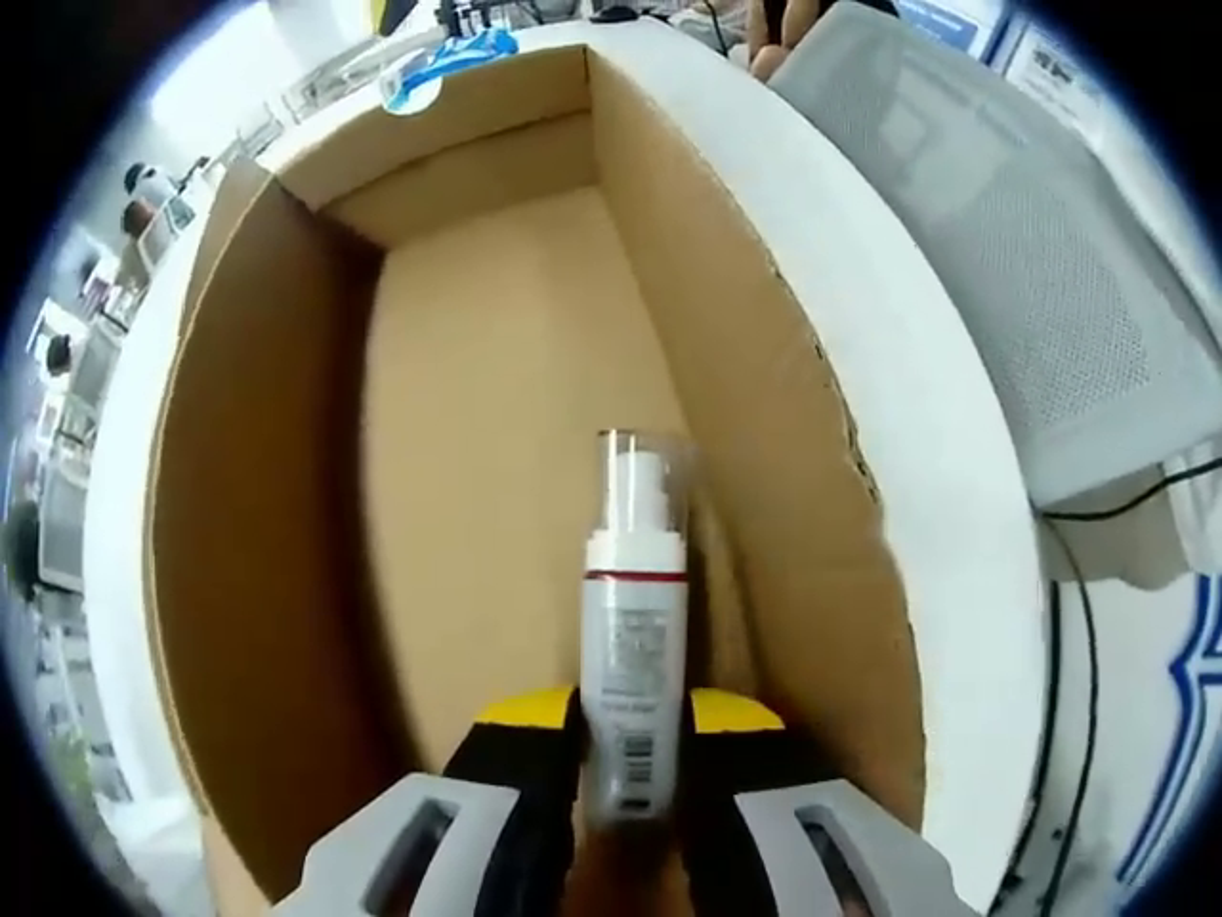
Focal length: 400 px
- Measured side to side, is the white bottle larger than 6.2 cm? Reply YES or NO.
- NO
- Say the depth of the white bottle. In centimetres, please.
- roughly 9.2 cm
